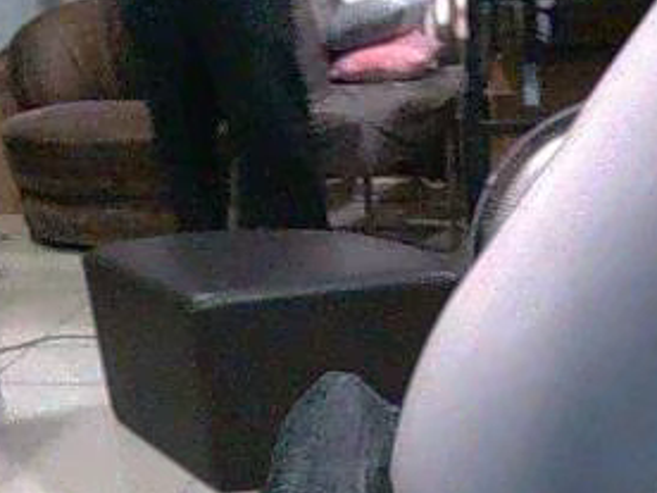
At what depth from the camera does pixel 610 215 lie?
0.212 feet

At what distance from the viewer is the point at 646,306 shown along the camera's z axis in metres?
0.062

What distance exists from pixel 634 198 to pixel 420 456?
2.5cm

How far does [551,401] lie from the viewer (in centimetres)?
6.4

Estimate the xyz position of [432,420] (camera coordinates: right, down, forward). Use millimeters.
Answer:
(8, 13, 71)

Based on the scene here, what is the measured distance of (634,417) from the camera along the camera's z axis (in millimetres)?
63

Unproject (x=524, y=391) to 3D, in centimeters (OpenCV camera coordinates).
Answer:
(1.4, 1.0, 6.5)

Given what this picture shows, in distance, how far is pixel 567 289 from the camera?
2.57 inches

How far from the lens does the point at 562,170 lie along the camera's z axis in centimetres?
7.1

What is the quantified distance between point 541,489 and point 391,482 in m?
0.015

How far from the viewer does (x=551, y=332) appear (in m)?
0.065

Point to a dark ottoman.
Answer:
(246,332)

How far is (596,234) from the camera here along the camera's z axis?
0.065 meters

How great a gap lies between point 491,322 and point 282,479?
0.022 m
